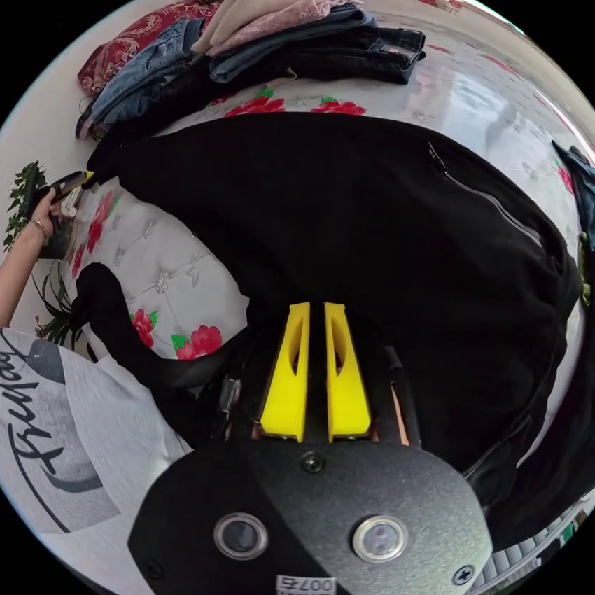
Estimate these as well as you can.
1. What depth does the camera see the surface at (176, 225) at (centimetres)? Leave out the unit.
29.2
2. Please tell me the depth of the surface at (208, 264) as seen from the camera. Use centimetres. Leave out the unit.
25.6
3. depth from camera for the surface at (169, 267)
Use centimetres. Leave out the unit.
28.0
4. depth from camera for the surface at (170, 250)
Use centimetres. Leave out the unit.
28.6
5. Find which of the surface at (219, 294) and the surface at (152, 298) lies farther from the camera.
surface at (152, 298)
